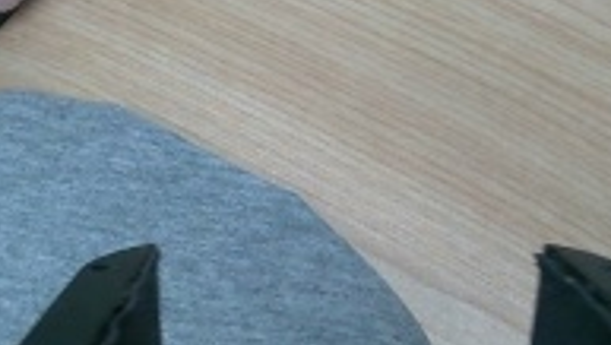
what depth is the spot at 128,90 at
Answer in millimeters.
171 mm
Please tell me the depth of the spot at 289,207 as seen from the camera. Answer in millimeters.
146 mm
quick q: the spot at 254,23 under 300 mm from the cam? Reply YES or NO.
YES
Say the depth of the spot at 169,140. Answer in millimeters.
155 mm
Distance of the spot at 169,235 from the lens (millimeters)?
146 mm
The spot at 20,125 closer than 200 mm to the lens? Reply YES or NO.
YES
